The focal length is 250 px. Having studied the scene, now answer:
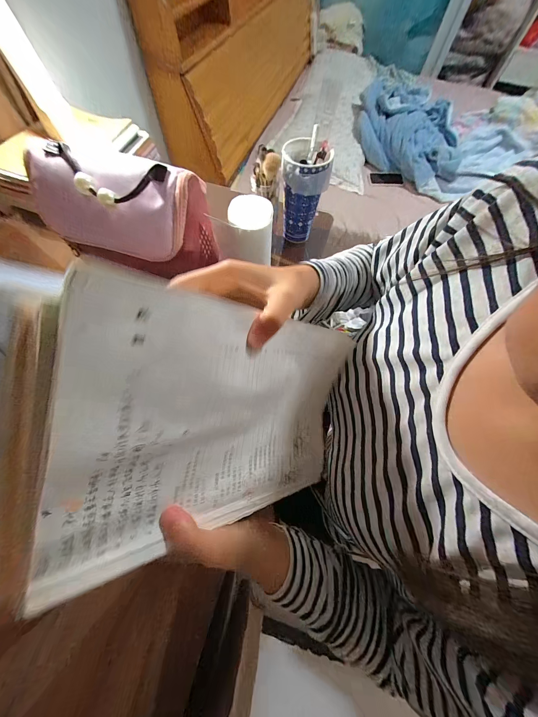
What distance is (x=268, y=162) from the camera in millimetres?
409

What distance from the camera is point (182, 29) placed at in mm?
813

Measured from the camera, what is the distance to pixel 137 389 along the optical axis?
135 millimetres

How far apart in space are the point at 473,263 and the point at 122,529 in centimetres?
31.7

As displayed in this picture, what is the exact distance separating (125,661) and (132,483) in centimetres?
55.8

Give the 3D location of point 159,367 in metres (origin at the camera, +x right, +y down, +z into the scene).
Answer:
(-0.061, 0.005, 0.140)

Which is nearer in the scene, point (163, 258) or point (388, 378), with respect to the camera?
point (388, 378)

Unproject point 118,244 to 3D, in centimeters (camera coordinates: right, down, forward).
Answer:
(-22.7, -17.2, 37.9)

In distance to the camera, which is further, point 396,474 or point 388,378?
point 388,378

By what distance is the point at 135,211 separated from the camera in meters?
0.353

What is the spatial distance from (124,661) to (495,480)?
664mm

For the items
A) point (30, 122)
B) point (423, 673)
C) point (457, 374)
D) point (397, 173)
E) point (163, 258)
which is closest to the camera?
point (457, 374)

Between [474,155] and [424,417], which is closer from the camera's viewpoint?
[424,417]

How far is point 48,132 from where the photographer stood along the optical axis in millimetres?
560

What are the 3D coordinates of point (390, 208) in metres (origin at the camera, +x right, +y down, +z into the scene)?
(0.572, -0.705, 1.175)

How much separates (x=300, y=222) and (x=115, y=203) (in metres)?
0.331

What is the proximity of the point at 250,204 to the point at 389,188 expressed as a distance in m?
1.088

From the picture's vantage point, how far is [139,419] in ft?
0.468

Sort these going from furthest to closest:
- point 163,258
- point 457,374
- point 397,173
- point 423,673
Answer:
point 397,173
point 163,258
point 423,673
point 457,374

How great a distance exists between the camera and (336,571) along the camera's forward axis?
276mm

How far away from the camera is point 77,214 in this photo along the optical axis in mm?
367

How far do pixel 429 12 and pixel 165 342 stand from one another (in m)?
2.892

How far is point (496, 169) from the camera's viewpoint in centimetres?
122.9
